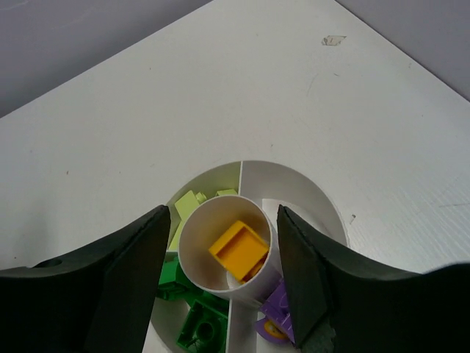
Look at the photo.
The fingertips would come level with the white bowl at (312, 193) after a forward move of 4.3 centimeters.
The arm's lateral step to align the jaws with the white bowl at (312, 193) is 6.2 centimeters to the right.
